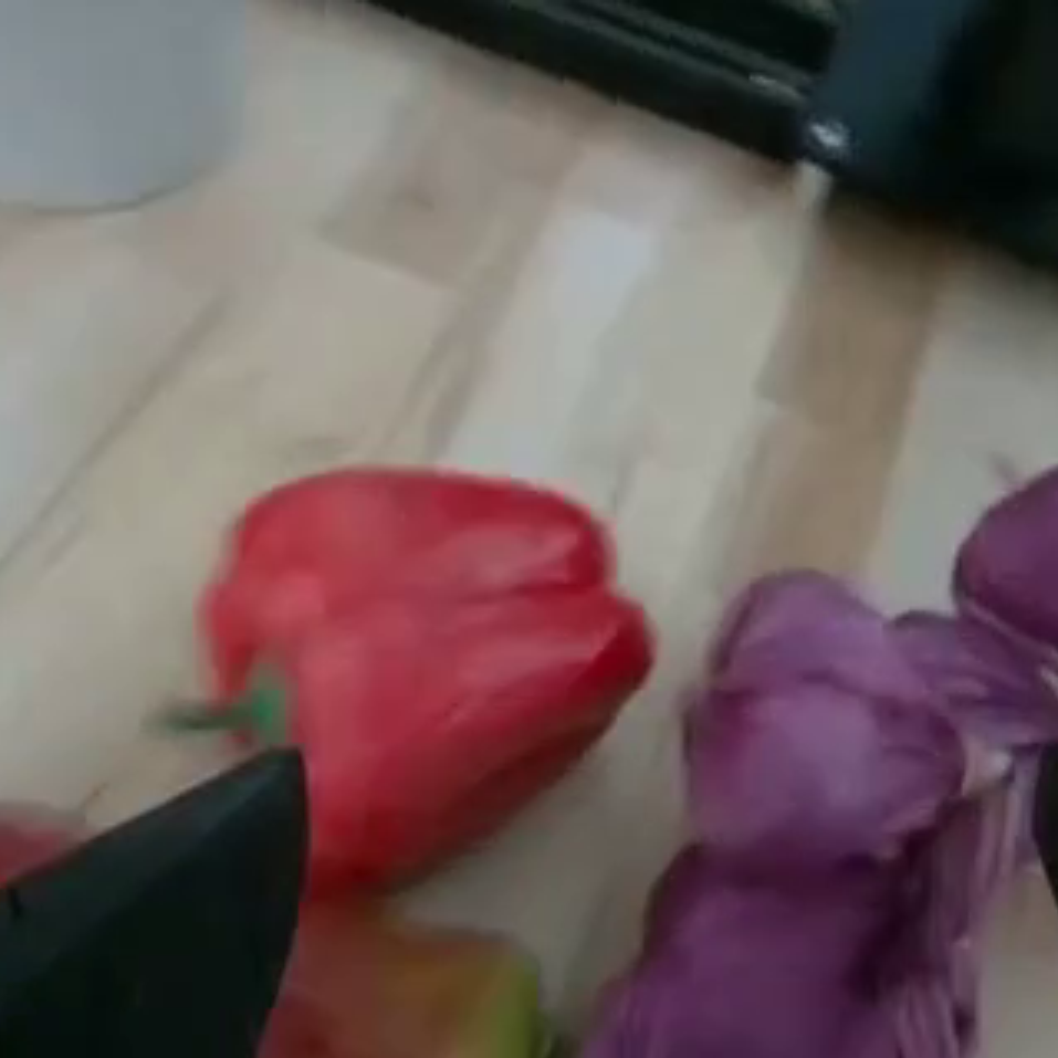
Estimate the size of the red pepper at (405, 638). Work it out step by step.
Actual size ≈ 7.2 cm
Opposite edges: (292, 484), (526, 802)
Size in pixels = √((526 - 292)² + (802 - 484)²) = 395 px
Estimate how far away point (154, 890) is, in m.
0.075
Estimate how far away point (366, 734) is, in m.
0.177
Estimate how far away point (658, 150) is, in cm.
35.7
